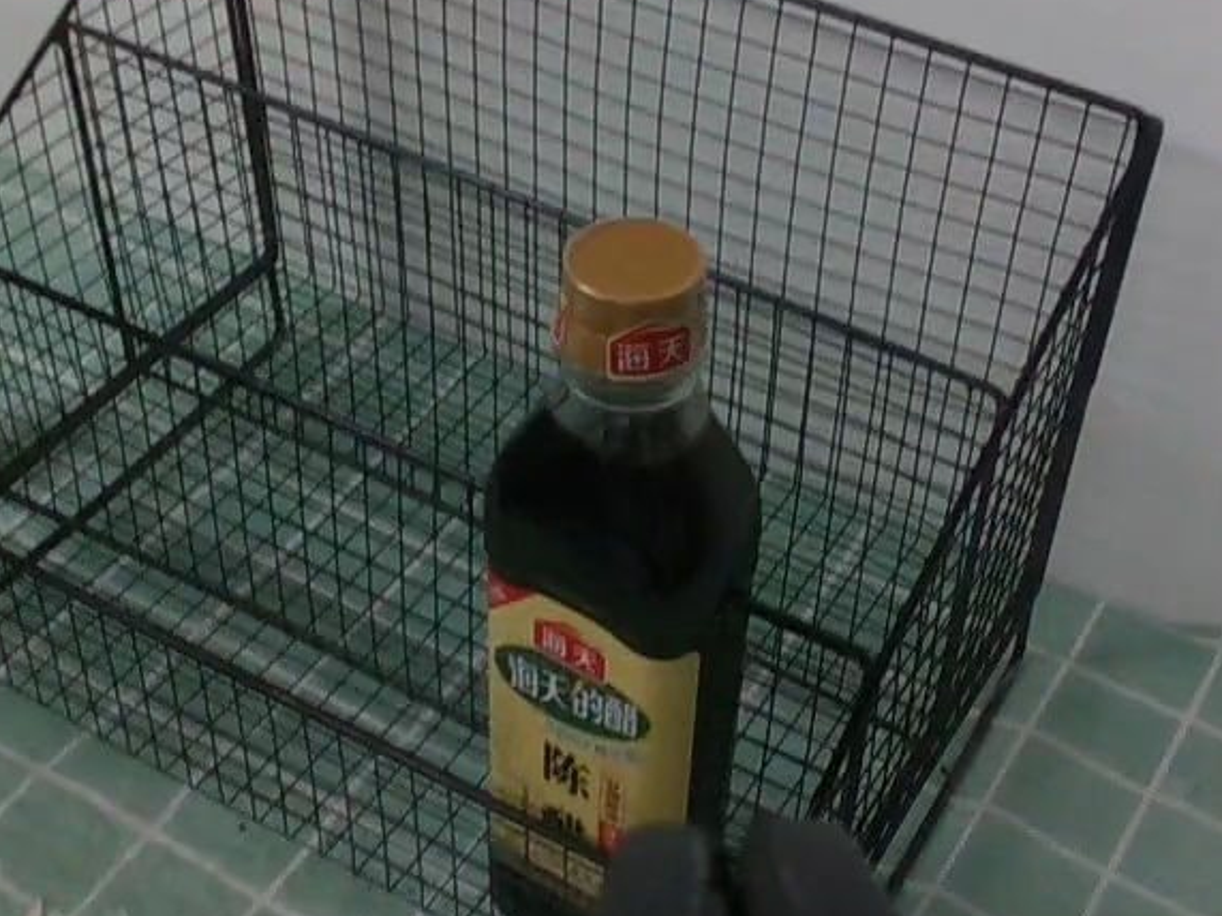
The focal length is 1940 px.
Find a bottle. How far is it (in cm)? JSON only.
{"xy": [623, 501], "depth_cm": 48.2}
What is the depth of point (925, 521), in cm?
77.8
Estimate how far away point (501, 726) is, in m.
0.569
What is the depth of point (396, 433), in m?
0.820
